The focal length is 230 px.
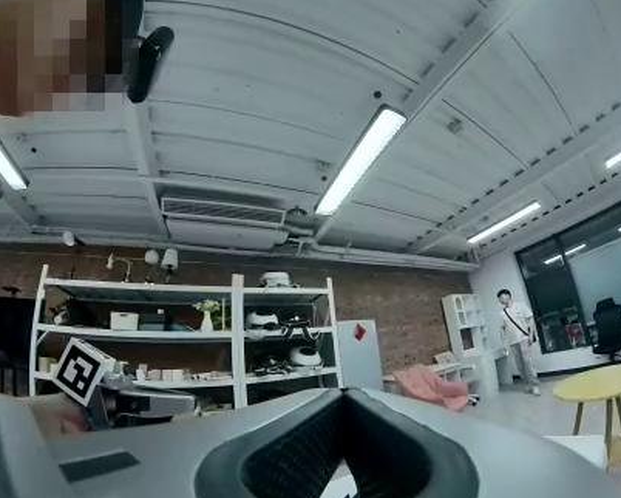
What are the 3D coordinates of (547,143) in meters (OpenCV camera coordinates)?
(2.563, -1.293, 1.732)

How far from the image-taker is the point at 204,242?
287.4 centimetres

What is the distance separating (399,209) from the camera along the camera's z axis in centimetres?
307.0

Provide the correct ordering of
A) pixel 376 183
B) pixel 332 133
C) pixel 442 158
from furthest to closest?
1. pixel 376 183
2. pixel 442 158
3. pixel 332 133

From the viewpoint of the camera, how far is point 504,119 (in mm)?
1641

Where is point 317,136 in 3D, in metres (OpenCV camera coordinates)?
(0.043, -0.989, 1.996)

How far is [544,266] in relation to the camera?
3.25m

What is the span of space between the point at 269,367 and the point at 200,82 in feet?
8.03

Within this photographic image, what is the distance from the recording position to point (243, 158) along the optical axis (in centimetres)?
219.2

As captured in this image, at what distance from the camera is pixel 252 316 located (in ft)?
7.82

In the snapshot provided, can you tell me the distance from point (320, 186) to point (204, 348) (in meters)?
2.27

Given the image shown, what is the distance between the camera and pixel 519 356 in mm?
2553

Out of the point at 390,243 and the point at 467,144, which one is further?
the point at 390,243

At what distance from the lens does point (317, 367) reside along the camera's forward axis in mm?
2184

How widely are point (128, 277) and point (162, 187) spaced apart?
1.00m

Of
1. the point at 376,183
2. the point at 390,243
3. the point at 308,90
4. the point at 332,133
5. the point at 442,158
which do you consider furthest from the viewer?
the point at 390,243

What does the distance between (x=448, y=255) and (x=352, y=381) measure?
146.82 inches

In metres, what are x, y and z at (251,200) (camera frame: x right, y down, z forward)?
(-0.699, -0.572, 2.750)

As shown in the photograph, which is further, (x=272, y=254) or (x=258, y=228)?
(x=272, y=254)

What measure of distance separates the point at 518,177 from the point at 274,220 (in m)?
3.09

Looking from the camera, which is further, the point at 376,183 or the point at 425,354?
the point at 425,354

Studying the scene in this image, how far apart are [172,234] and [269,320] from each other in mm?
1541

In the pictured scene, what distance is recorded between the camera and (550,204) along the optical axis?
281.9 centimetres
